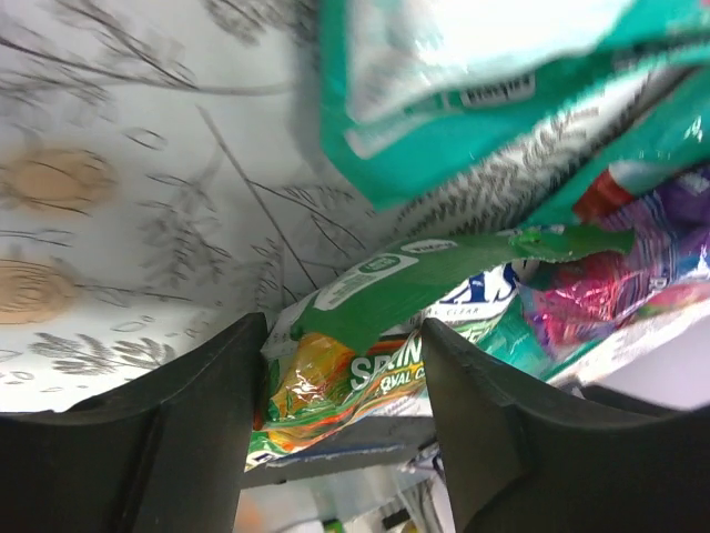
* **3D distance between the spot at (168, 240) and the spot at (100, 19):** 5.6 centimetres
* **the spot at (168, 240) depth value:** 11.6 centimetres
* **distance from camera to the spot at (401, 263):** 13.4 centimetres
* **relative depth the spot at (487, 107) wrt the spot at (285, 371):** -2.7 centimetres
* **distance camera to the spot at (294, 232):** 13.4 centimetres
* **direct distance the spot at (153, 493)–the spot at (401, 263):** 9.0 centimetres
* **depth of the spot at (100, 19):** 7.2 centimetres
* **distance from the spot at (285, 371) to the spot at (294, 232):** 4.2 centimetres
